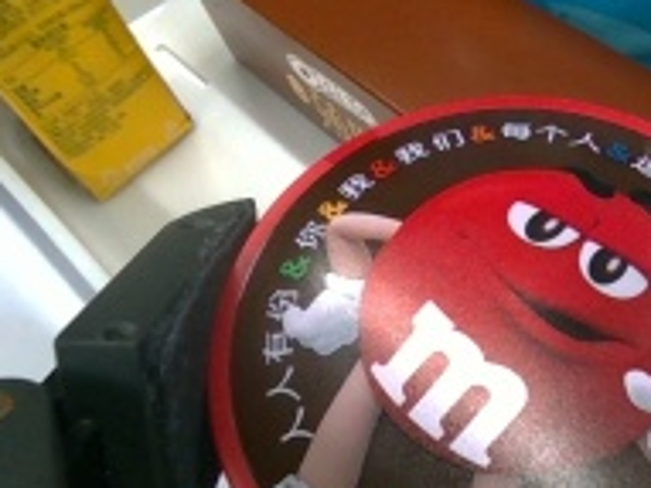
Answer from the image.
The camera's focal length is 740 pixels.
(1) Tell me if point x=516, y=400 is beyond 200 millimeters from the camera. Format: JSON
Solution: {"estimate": false}
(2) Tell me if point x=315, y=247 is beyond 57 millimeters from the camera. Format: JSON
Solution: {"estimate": true}
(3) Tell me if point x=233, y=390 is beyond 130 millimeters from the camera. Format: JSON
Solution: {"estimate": false}
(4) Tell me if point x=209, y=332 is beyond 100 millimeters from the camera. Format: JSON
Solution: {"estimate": false}
